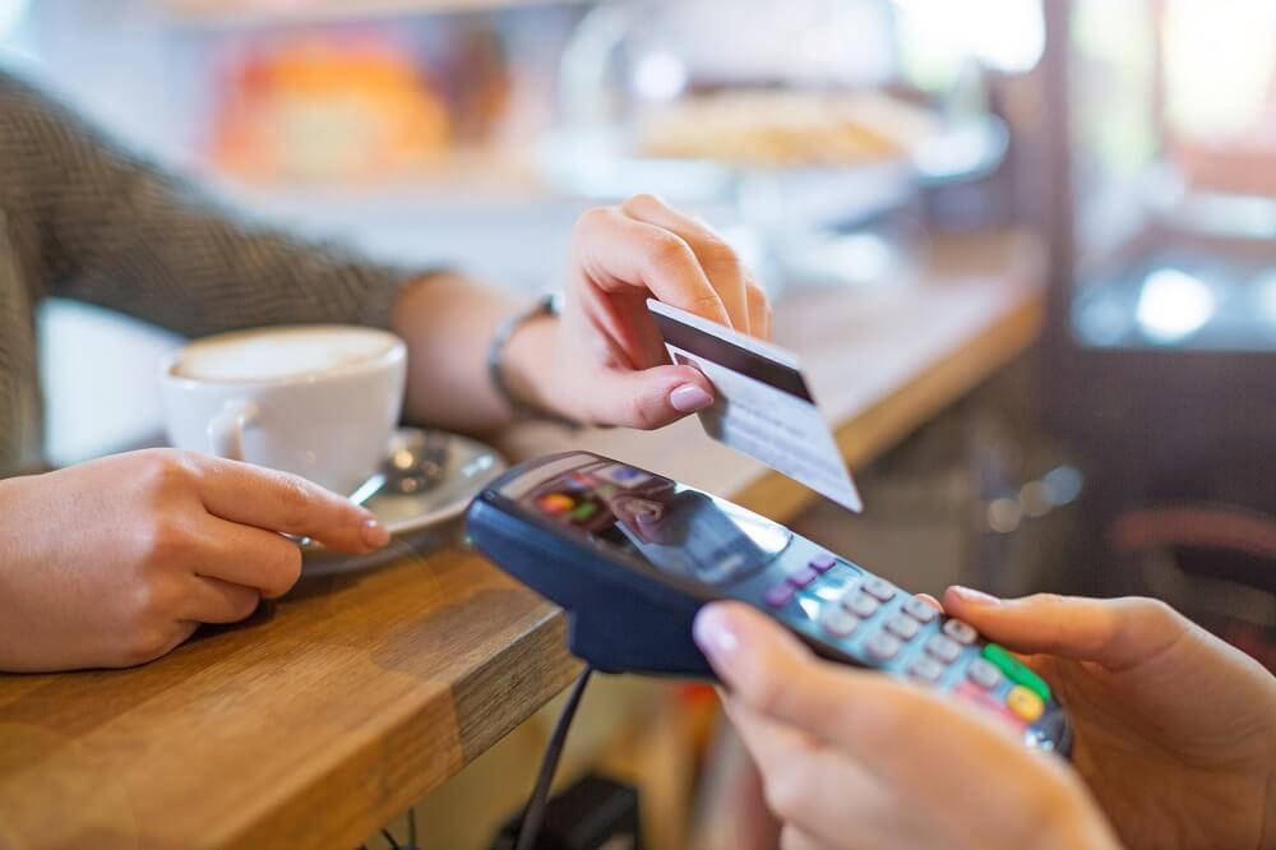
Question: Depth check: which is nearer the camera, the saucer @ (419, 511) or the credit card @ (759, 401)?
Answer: the credit card

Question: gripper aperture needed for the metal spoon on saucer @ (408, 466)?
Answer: 2.4 centimetres

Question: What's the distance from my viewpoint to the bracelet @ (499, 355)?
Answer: 78.5 centimetres

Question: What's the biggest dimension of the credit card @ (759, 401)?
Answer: 9.1 centimetres

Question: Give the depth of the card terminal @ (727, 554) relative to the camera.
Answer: 56.1 centimetres

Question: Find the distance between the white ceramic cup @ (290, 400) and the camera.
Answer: 66.0 centimetres

